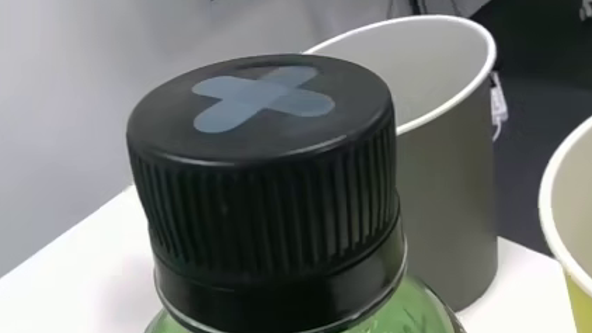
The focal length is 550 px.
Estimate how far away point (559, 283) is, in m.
0.520
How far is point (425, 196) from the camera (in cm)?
42.2
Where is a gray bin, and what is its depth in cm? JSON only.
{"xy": [439, 82], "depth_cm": 53.0}
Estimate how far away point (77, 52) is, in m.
1.614
